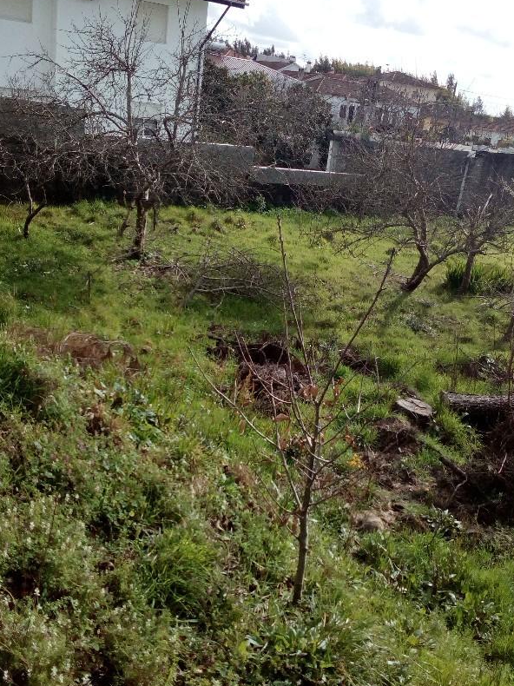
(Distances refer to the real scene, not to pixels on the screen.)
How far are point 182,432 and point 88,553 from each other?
1748 mm

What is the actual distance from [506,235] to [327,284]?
12.8ft

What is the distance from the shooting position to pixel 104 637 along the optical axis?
335 cm

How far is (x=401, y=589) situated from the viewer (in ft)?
16.0

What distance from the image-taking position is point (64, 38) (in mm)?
19270

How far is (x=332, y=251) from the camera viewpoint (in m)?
13.9

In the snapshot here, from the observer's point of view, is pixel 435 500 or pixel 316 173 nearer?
pixel 435 500

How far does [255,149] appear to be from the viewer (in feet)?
54.8

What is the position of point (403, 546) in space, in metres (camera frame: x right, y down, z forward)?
(1.15, 1.60, 5.32)

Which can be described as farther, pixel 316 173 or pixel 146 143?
pixel 316 173

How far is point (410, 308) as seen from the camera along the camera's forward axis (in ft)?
37.4

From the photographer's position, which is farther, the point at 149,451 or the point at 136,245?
the point at 136,245

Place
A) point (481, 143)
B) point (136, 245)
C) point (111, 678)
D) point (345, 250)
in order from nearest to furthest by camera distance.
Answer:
point (111, 678) → point (136, 245) → point (345, 250) → point (481, 143)

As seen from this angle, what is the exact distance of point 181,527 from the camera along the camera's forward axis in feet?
13.6

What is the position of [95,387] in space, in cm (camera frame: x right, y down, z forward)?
(-126, 35, 529)

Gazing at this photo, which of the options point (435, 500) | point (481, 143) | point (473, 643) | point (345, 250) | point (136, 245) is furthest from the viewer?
point (481, 143)

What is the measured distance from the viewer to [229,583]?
13.1ft

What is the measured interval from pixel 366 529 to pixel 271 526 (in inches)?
48.9

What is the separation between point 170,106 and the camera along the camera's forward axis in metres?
17.5

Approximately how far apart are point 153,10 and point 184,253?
11950 millimetres

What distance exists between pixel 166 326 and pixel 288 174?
9641 millimetres

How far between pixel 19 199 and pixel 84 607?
11.1 metres

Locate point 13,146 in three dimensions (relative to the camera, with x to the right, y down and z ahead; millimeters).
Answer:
(-4561, -3687, 12569)
